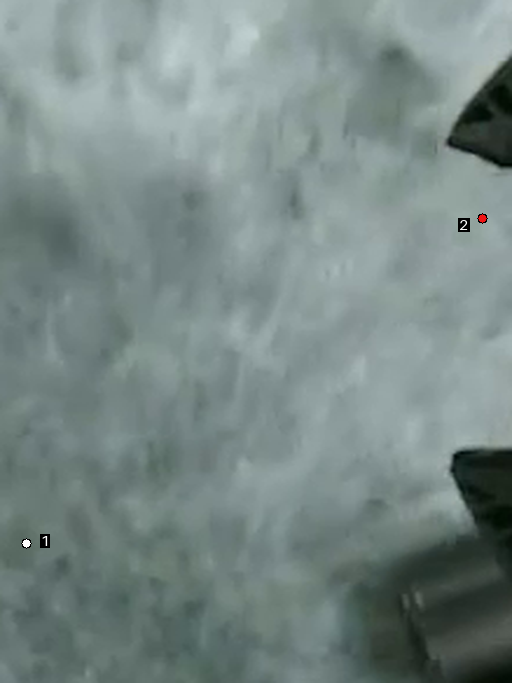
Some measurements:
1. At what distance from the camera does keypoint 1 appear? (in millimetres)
163 millimetres
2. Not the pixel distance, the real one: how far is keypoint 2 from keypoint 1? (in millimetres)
88 millimetres
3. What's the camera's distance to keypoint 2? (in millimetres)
170 millimetres
